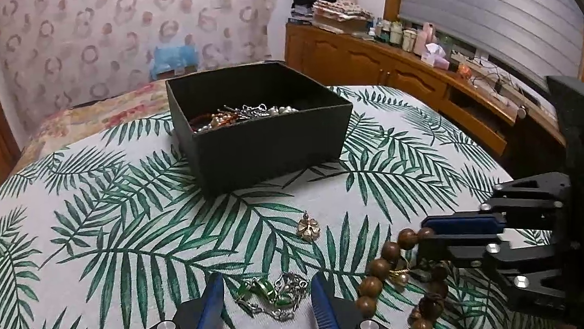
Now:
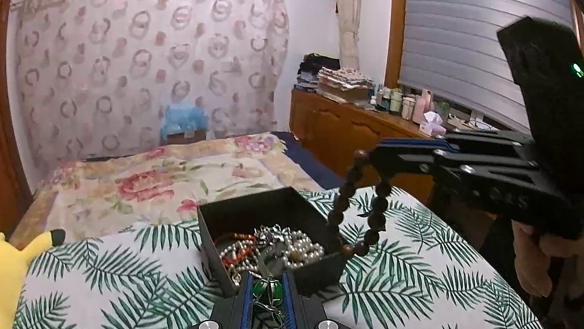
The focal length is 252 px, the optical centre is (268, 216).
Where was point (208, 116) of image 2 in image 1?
[199, 52]
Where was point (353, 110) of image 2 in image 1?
[351, 39]
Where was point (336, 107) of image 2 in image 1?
[333, 37]
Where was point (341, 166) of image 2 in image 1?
hidden
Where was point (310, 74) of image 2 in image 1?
[304, 7]
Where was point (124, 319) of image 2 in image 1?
[75, 215]
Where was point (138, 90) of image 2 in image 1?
[125, 35]
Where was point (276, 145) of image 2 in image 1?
hidden
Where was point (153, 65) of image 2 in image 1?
[138, 9]
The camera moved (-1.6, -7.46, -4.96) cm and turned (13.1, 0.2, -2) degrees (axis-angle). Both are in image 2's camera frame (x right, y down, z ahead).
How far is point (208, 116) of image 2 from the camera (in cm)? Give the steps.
Same point in image 1: (199, 52)
Lens distortion: too large to triangulate
Estimated depth ≈ 194.0 cm
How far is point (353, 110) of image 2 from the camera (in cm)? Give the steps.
Same point in image 1: (351, 39)
Lens distortion: too large to triangulate
Estimated depth ≈ 152.6 cm
